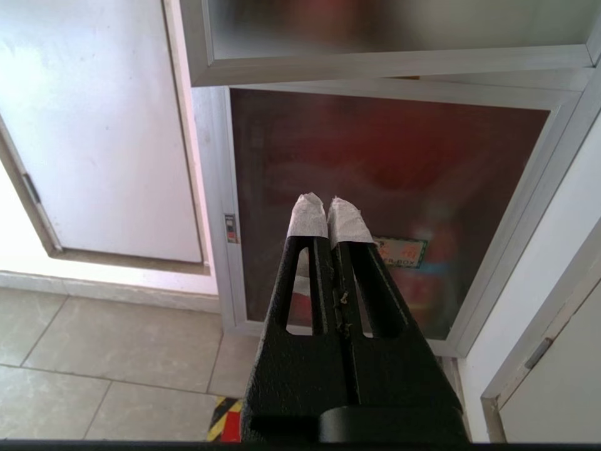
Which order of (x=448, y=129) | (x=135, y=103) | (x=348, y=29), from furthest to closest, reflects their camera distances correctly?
(x=135, y=103), (x=448, y=129), (x=348, y=29)

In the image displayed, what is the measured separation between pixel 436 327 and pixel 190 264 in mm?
782

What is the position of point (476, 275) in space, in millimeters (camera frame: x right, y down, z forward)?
(398, 111, 914)

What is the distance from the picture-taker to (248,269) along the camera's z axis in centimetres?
100.8

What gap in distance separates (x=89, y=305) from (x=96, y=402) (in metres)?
0.376

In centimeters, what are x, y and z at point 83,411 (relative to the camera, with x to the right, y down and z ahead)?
(-62.0, 53.3, 114.0)

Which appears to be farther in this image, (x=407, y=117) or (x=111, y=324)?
(x=111, y=324)

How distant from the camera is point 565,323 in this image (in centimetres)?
71.9

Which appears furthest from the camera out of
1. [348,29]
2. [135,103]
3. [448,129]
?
[135,103]

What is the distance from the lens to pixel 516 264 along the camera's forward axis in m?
0.857

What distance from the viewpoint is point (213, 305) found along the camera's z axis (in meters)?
1.387

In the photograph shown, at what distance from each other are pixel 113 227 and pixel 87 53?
54.1 centimetres

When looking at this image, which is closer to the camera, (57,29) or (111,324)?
(57,29)

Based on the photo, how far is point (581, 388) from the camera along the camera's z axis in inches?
26.14

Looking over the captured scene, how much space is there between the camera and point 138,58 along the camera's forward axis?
3.034ft

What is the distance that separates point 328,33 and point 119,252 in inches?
43.13

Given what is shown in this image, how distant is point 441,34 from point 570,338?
557mm

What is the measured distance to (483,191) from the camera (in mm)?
779

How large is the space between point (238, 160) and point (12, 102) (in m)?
0.686

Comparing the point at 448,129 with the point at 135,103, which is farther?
the point at 135,103

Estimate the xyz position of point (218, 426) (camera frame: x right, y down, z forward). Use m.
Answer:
(-0.230, 0.564, 1.130)

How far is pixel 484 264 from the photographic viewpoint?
88.8 centimetres

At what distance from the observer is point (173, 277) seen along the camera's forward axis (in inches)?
52.52
